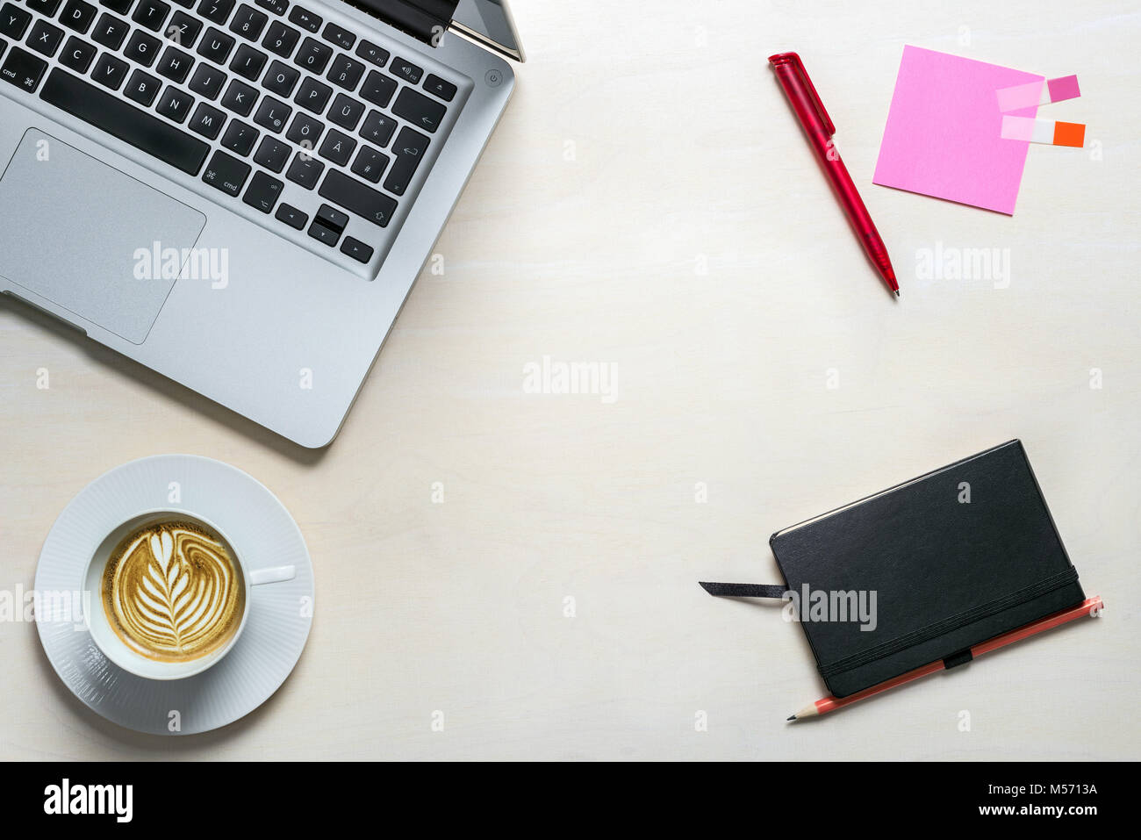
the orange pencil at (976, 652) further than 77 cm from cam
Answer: No
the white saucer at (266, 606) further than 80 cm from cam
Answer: No
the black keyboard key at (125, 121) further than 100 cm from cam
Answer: No
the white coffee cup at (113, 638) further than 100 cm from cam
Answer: No
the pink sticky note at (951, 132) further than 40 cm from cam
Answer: Yes
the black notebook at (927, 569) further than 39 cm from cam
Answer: Yes
